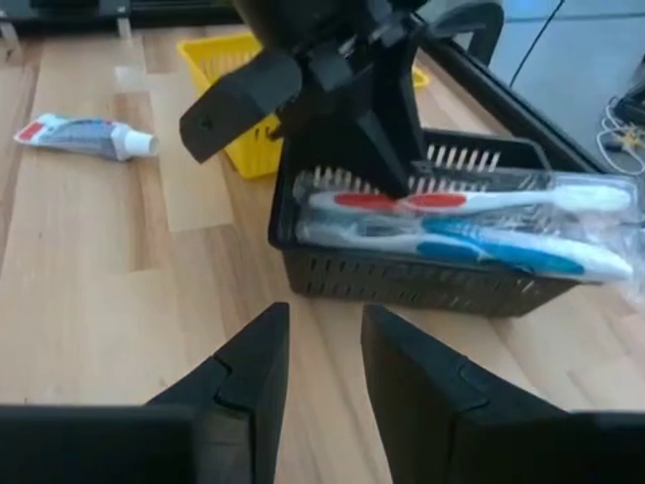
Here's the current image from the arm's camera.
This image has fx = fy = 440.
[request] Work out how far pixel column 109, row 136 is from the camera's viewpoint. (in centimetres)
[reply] That's 29.1cm.
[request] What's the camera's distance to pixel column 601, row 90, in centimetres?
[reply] I'd say 252.5cm.
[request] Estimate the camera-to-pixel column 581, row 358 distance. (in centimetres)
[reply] 23.9cm or so.
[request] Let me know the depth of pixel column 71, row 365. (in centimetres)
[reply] Approximately 19.9cm.
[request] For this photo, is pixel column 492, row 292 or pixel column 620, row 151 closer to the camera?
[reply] The closer one is pixel column 492, row 292.
